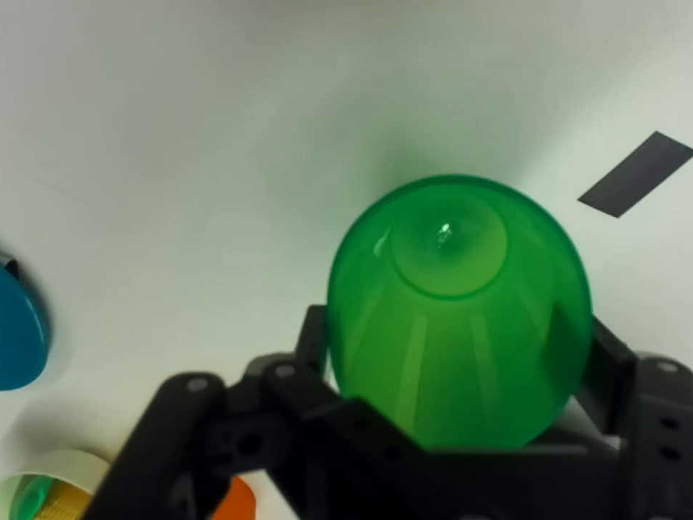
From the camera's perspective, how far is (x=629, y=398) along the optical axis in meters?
0.106

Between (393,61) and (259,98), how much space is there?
55 mm

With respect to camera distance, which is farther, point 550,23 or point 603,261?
point 603,261

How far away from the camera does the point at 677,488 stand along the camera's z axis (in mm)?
76

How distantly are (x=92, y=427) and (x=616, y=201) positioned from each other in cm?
30.3

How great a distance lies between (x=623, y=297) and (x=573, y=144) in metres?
0.074

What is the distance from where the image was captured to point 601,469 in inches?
3.59

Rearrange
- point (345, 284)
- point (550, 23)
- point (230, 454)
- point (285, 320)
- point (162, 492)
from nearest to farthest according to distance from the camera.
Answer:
point (162, 492) → point (230, 454) → point (345, 284) → point (550, 23) → point (285, 320)

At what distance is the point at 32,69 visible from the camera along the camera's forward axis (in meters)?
0.218

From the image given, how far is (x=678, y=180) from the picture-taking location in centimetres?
20.6

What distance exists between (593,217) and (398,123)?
3.47 inches

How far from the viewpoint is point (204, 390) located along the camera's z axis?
110 mm

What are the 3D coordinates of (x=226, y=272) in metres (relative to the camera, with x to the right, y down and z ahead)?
(-0.057, 0.006, 0.251)

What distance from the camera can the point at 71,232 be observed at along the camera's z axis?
25.3 centimetres

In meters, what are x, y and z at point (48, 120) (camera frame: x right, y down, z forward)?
(-0.129, -0.060, 0.227)

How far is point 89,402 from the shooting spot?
303mm

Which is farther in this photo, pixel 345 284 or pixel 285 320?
pixel 285 320

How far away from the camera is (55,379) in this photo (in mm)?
298

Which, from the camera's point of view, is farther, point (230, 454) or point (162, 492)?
point (230, 454)

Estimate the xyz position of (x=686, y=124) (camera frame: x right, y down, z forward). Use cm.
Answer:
(12.5, -5.0, 19.6)

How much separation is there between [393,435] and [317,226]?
152 millimetres

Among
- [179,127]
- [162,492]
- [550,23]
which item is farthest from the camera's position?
[179,127]
